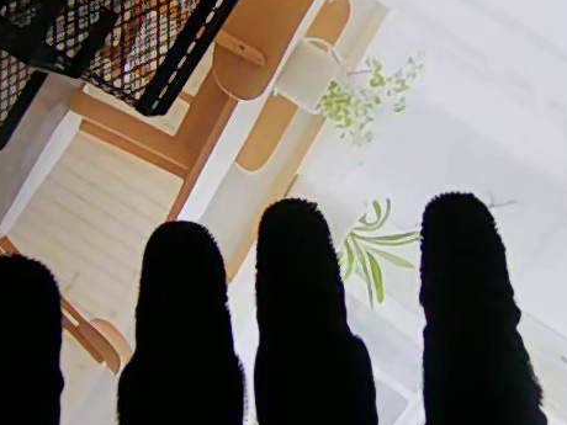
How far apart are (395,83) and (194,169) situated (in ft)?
0.541

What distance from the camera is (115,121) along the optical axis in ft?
1.730

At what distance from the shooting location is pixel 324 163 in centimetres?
48.5

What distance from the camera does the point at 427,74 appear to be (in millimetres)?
454

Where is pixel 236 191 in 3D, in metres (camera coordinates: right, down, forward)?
(-0.034, -0.016, 0.510)

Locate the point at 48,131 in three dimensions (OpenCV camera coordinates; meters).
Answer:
(-0.171, -0.061, 0.515)

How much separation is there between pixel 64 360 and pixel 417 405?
281 millimetres

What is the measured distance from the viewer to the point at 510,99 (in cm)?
44.1

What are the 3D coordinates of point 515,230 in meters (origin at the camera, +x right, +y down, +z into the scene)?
(0.160, 0.013, 0.450)

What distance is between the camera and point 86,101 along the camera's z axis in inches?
20.79

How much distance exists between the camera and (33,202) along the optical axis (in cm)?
55.0

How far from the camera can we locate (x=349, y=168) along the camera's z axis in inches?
18.90

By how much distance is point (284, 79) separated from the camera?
482 millimetres

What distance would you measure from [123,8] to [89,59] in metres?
0.024

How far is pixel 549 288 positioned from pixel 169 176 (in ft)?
0.950

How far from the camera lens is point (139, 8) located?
0.855ft
